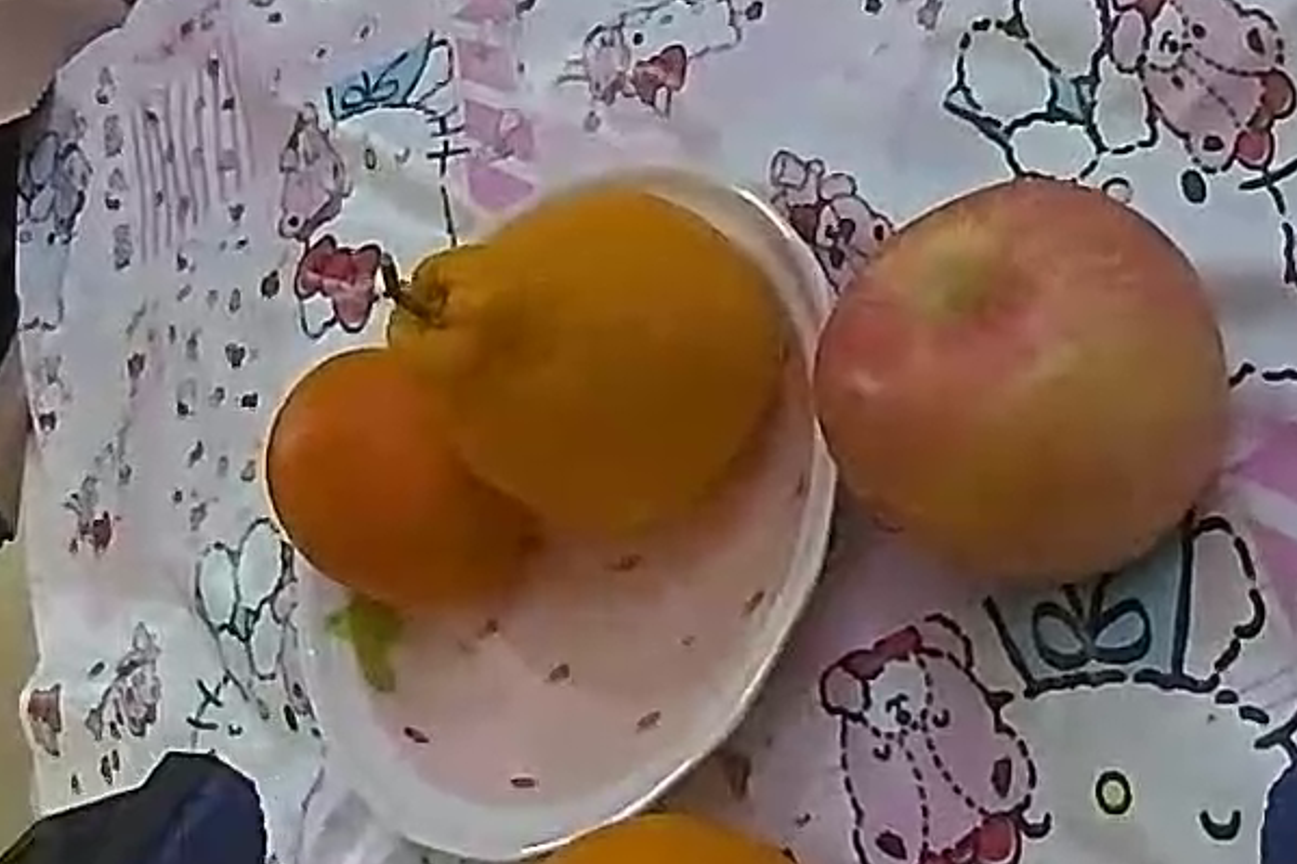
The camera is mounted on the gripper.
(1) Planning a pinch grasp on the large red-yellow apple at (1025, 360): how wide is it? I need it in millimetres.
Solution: 81 mm wide.
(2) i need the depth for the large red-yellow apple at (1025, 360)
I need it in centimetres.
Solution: The depth is 24.0 cm.
